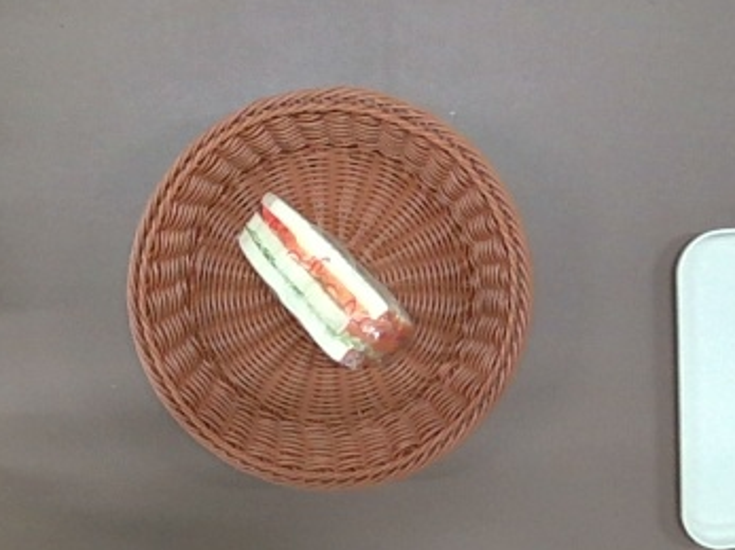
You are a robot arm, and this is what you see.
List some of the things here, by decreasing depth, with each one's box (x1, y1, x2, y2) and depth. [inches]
1. brown wicker basket: [127, 87, 532, 489], 23.8 in
2. plastic bread bag: [237, 195, 413, 368], 21.6 in

